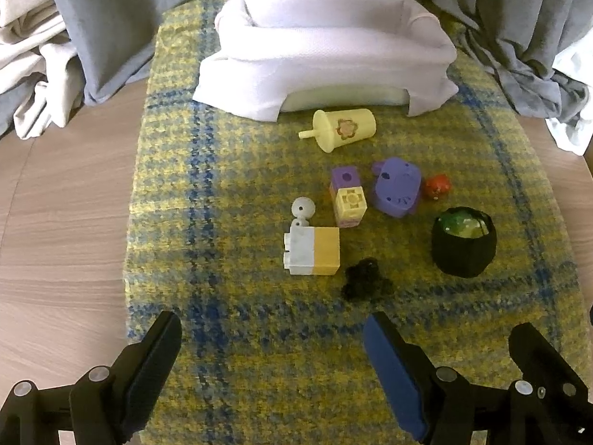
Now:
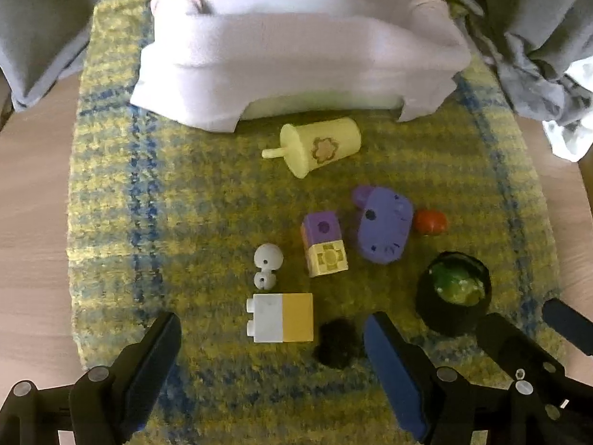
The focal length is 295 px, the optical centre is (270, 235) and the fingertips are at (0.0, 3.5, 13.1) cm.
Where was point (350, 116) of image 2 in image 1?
[367, 108]
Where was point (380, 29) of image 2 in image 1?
[387, 38]
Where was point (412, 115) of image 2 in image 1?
[419, 109]
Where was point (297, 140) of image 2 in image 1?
[325, 122]
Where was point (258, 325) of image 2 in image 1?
[293, 253]
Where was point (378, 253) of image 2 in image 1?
[393, 203]
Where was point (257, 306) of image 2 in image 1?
[292, 237]
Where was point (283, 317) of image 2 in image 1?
[314, 247]
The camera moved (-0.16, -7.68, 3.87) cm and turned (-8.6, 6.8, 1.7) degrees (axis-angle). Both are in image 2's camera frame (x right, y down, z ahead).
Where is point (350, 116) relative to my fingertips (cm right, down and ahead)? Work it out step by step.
Same point in image 1: (367, 108)
Lens distortion: too large to triangulate
Estimated depth ≈ 23.9 cm
Right of the camera ≈ 7.1 cm
Down from the camera ≈ -10.6 cm
From the fingertips = (right, down, depth) - fingertips = (7.1, -10.6, 23.9) - (0.0, 3.5, 13.1) = (7.1, -14.1, 10.8) cm
If I closed now, would that point be between the fingertips? no
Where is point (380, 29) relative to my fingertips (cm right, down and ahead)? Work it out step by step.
Same point in image 1: (387, 38)
Lens distortion: too large to triangulate
Estimated depth ≈ 14.0 cm
Right of the camera ≈ 6.8 cm
Down from the camera ≈ -12.8 cm
From the fingertips = (right, down, depth) - fingertips = (6.8, -12.8, 14.0) - (0.0, 3.5, 13.1) = (6.8, -16.3, 0.9) cm
If I closed now, would that point be between the fingertips? no
